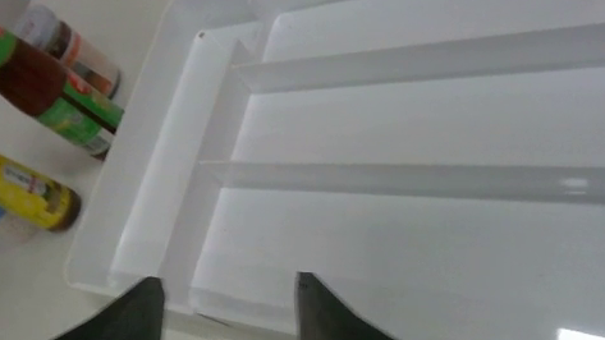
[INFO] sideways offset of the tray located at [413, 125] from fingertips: 11.0 cm to the right.
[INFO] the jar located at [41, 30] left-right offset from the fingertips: 17.4 cm to the left.
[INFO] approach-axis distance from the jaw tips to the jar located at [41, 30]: 33.3 cm.
